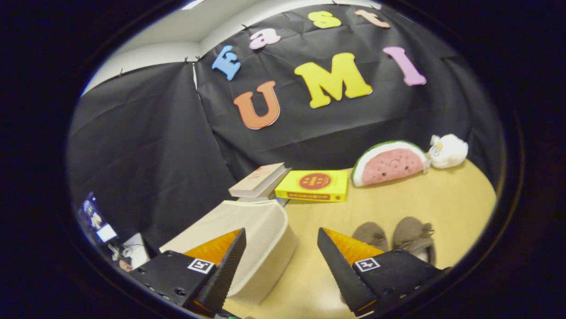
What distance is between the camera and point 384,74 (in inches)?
20.52

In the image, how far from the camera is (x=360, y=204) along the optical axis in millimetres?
387

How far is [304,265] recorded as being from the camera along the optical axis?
236 millimetres

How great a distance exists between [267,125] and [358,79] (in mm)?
645

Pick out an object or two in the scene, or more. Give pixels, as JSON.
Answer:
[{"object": "box", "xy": [259, 239]}]

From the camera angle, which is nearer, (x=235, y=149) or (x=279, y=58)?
(x=279, y=58)

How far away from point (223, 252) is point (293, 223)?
1.177ft

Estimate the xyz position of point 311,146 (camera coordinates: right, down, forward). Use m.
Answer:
(0.163, -0.084, 0.840)

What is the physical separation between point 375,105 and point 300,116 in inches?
17.23

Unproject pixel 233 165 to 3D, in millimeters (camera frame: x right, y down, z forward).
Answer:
(-403, 55, 1147)

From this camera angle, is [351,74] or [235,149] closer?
[351,74]

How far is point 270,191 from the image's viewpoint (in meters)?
0.545

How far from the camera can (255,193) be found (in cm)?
53.7

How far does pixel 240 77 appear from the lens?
90.2 cm

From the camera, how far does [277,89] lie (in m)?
0.824

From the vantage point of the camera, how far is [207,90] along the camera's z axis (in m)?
1.029

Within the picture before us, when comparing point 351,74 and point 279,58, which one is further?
point 279,58

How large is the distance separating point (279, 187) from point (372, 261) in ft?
1.635
